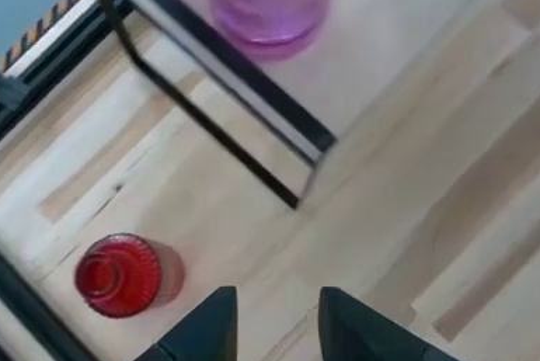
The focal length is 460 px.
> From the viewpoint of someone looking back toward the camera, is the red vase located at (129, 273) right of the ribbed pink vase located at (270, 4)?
Yes
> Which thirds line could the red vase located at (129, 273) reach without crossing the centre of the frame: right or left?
Left
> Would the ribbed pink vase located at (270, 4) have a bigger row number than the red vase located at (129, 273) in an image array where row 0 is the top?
No
